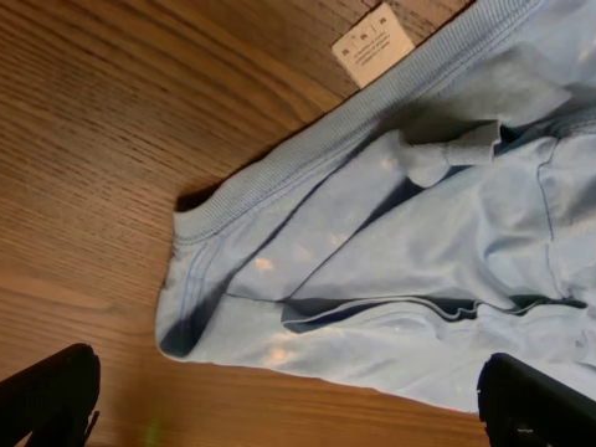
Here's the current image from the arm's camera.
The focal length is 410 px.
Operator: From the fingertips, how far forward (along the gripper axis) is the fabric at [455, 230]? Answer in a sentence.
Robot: The forward offset of the fabric at [455, 230] from the gripper's fingertips along the gripper's axis is 12.1 centimetres.
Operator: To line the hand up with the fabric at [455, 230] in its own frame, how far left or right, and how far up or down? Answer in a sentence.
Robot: To center the fabric at [455, 230] on the tool axis, the gripper moves 8.8 centimetres to the right and 2.5 centimetres down.
